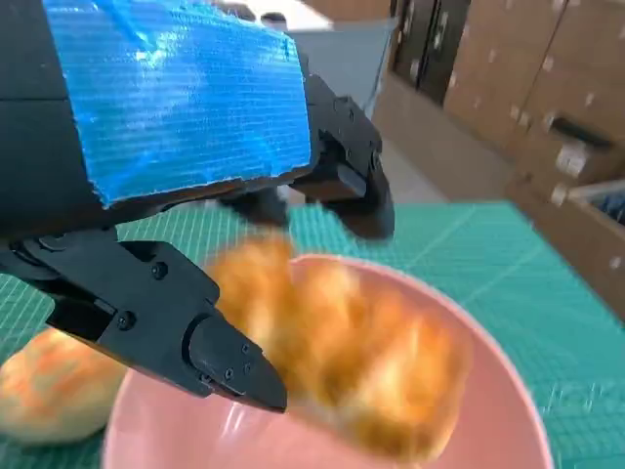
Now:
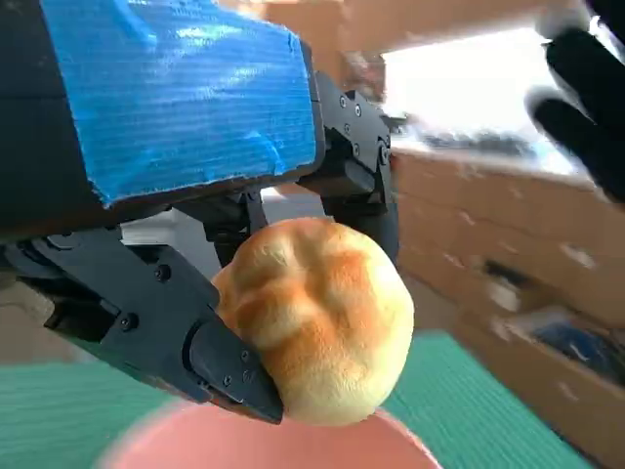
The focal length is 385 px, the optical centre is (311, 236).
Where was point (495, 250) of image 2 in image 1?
[575, 106]
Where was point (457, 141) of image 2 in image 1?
out of view
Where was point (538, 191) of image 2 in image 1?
out of view
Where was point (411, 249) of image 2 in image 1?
[473, 101]
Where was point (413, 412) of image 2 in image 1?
[465, 286]
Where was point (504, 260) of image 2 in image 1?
[583, 118]
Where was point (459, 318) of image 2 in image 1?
[514, 180]
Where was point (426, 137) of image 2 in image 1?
out of view
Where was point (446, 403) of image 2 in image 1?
[502, 279]
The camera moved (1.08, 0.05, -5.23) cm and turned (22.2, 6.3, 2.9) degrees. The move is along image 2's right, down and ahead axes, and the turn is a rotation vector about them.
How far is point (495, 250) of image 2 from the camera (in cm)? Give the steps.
Same point in image 1: (575, 106)
Lens distortion: small
Corrected for the turn = (575, 106) rotated by (-22.2, -6.3, -2.9) degrees = (502, 252)
Parallax in x = 502 - 495 = 7 px, too small to triangulate
Estimated depth: about 178.1 cm
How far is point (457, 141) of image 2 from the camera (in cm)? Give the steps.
Same point in image 1: out of view, so can't triangulate
Estimated depth: about 196.0 cm
